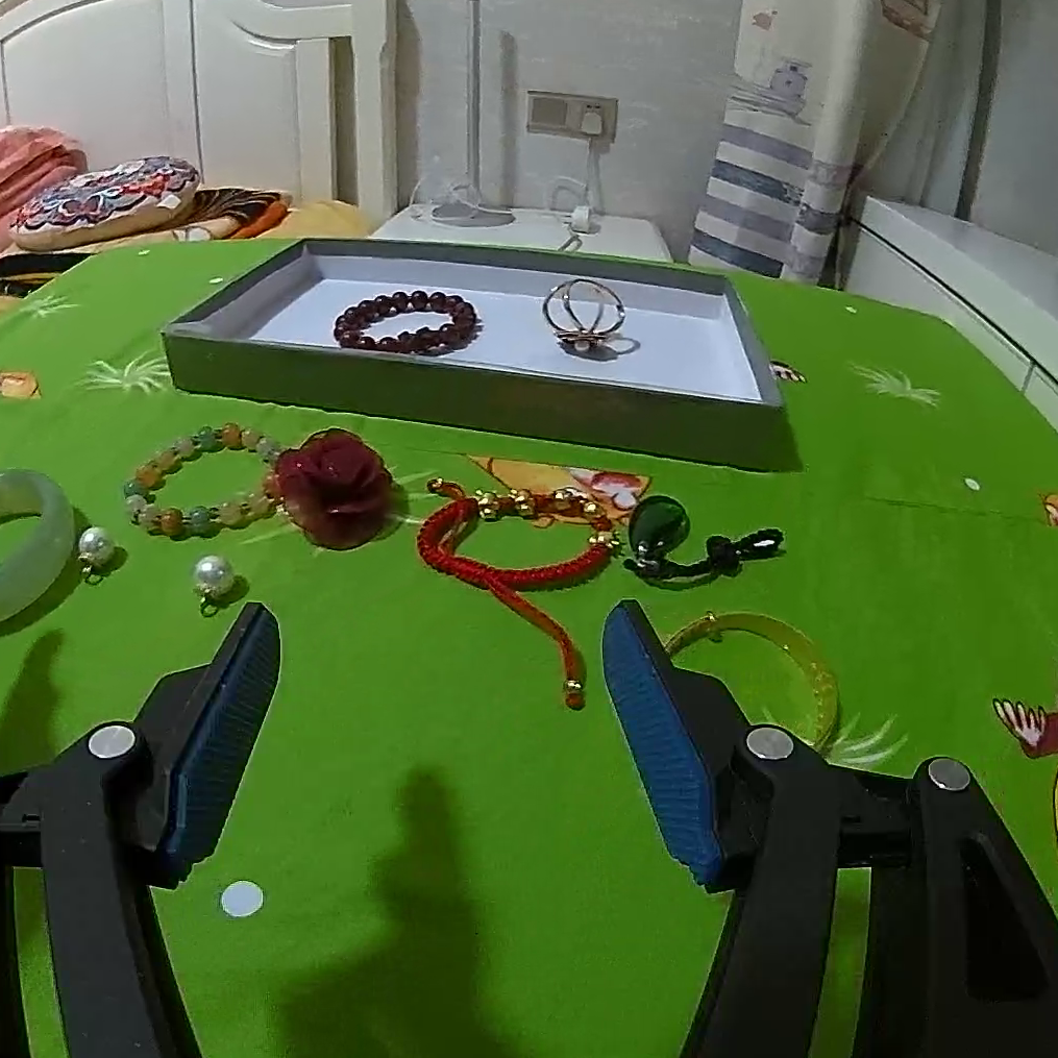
The width of the red flower is 0.04 metres.
The green cartoon-print cloth sits 0.12 metres from the camera.
Between the green cartoon-print cloth near (480, 934) and the red flower near (335, 482), the distance is 0.15 metres.
The z-distance from the camera to the red flower is 0.22 metres.
